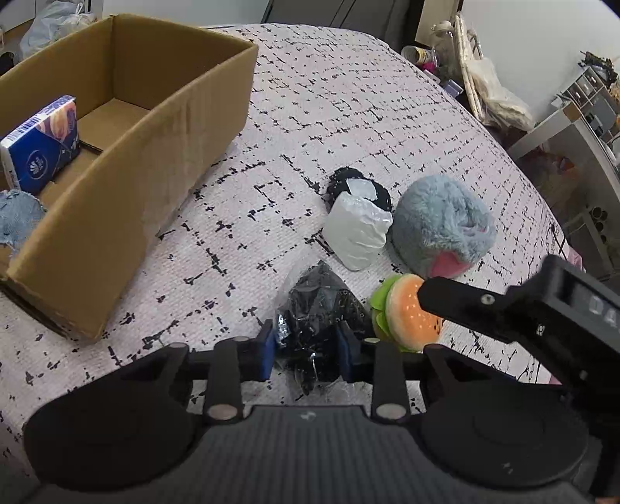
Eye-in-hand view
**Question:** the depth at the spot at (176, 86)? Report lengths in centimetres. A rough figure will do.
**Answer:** The camera is 19cm from the spot at (176, 86).

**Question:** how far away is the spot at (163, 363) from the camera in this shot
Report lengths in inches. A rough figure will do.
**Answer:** The camera is 3in from the spot at (163, 363).

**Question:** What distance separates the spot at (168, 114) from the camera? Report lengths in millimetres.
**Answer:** Maybe 104mm.

